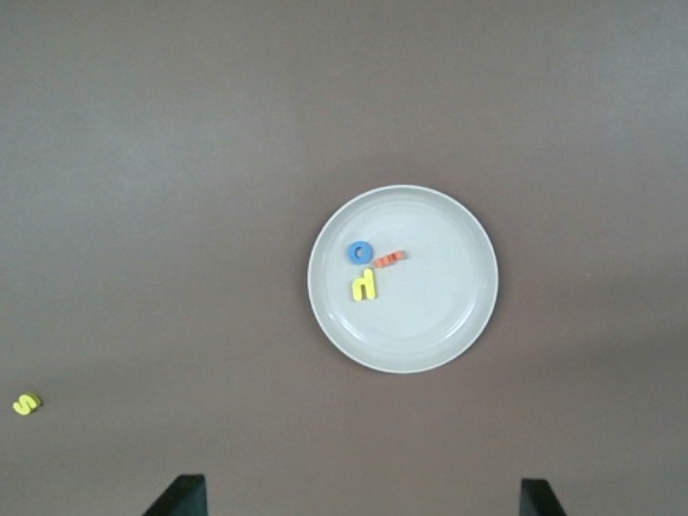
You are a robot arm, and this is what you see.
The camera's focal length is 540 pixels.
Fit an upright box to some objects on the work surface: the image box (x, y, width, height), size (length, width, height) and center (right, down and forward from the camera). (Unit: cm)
white plate: [307, 185, 191, 188], [19.5, 19.4, 1.7], [6.2, 2.5, 56.8] cm

